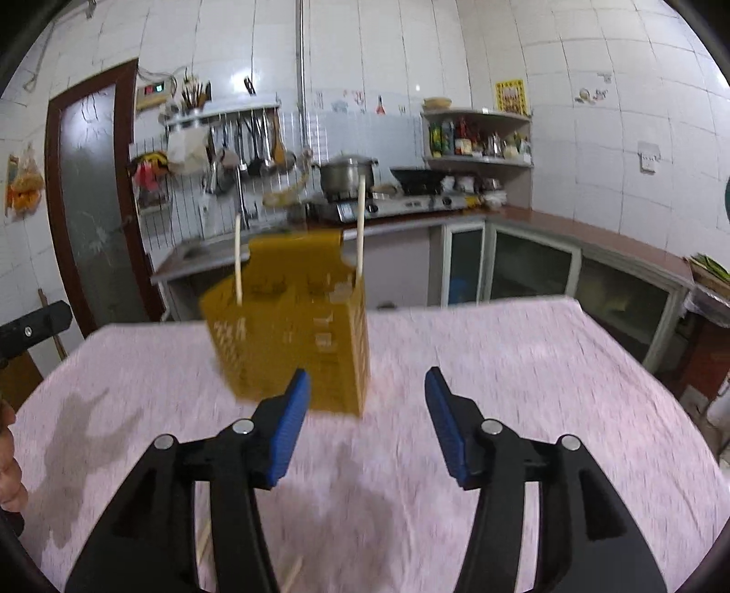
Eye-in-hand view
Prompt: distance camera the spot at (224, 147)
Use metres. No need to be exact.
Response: 1.10 m

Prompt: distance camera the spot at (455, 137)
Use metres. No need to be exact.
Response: 1.51 m

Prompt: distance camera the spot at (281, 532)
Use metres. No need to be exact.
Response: 0.15 m

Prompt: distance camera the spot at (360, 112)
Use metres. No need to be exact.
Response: 1.38 m

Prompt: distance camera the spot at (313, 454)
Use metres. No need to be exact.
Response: 0.22 m

